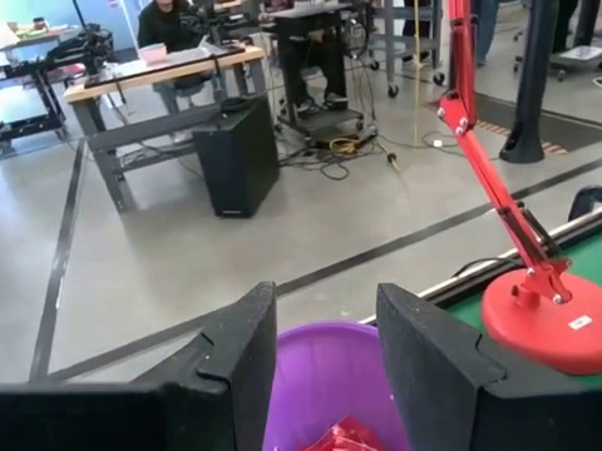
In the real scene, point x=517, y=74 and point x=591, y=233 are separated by 3996 mm, point to point.
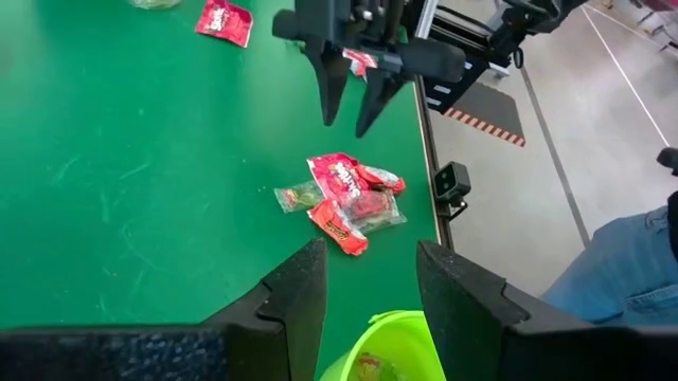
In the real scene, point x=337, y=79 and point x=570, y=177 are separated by 2453 mm, point to point.
